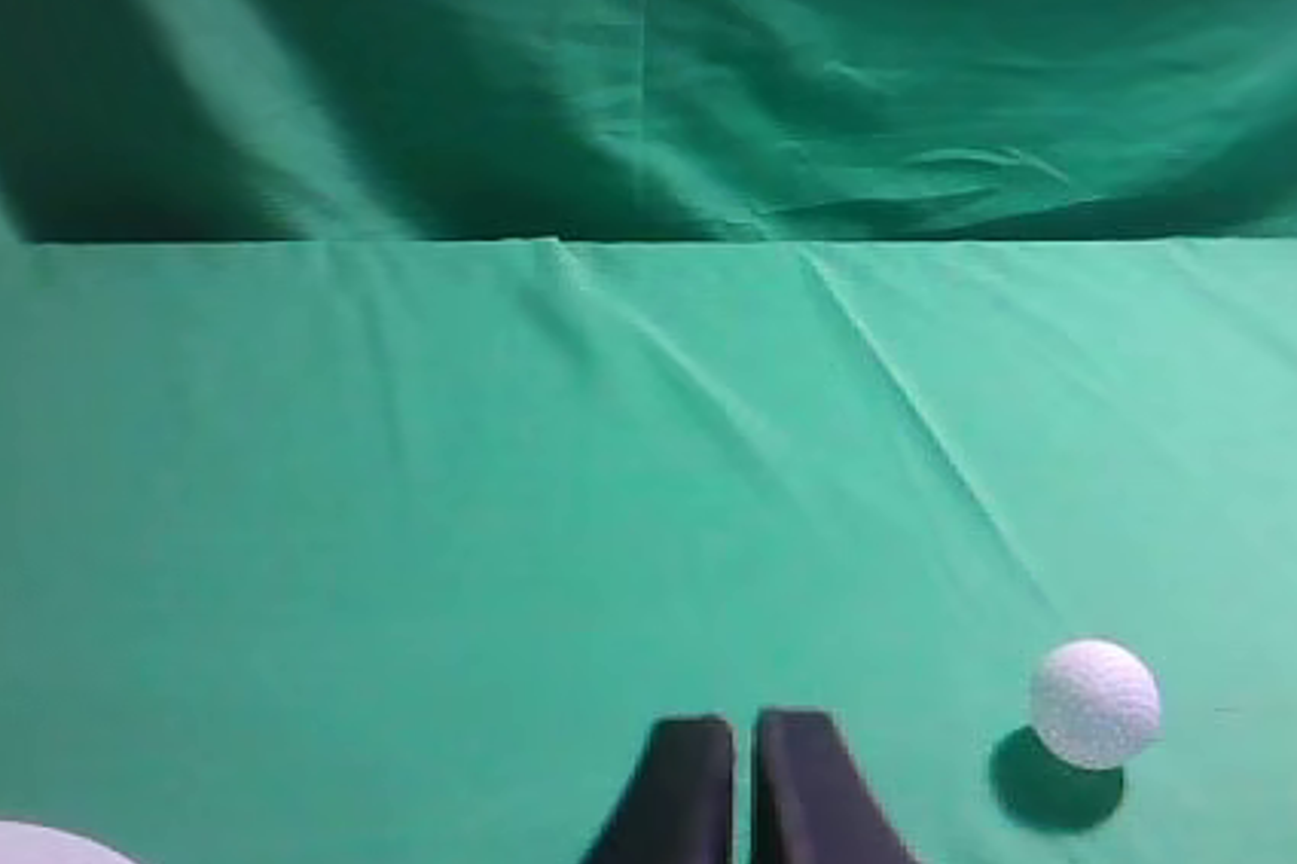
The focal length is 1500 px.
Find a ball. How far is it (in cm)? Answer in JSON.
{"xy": [1097, 697], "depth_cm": 45.9}
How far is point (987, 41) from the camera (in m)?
0.793
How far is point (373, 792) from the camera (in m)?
0.434
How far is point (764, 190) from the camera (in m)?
0.805
